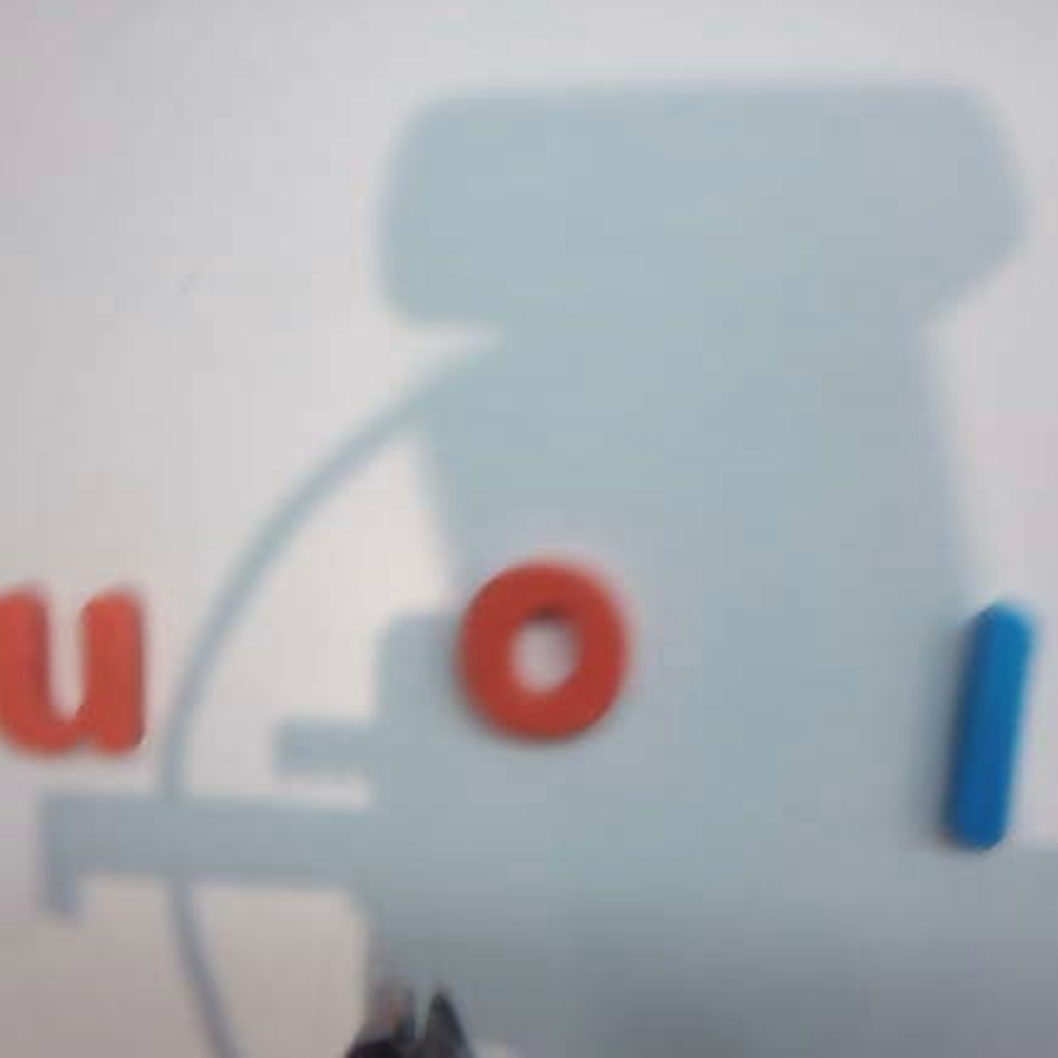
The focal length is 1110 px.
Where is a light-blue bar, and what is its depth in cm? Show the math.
Position in the image: (988, 726)
Edge pixels: (970, 847), (1004, 604)
Apparent span = √((1004 - 970)² + (847 - 604)²) = 245 px
True span ≈ 3.4 cm
Depth = focal length · true span / apparent span = 1110 · 3.4 / 245 = 15.4 cm
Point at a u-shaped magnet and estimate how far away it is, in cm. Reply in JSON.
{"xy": [18, 677], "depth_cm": 16.6}
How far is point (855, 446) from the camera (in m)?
0.155
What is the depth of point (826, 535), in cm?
15.6
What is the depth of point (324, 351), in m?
0.161
